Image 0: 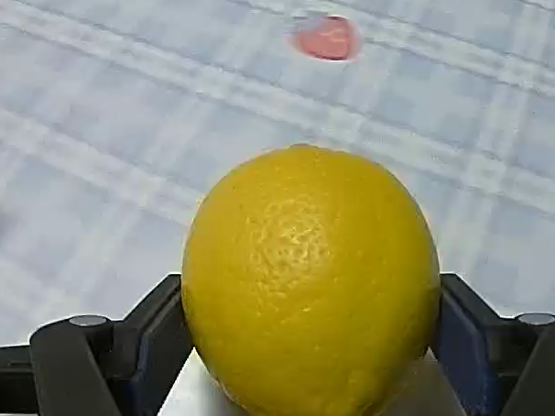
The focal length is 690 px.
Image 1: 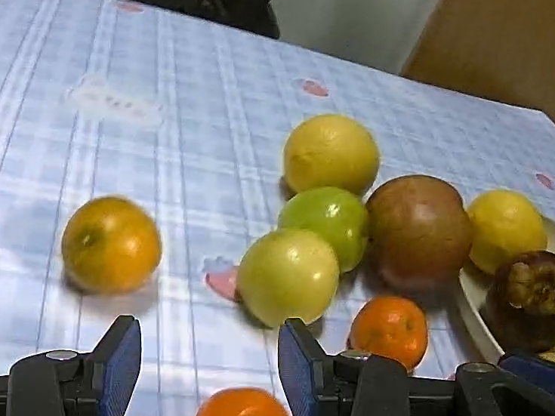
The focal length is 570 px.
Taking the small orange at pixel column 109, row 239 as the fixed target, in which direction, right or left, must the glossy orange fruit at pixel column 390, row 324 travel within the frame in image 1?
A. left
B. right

A. left

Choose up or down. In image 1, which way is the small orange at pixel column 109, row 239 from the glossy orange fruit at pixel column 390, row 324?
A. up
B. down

A. up

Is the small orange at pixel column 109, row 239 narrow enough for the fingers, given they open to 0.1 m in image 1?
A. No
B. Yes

B. Yes

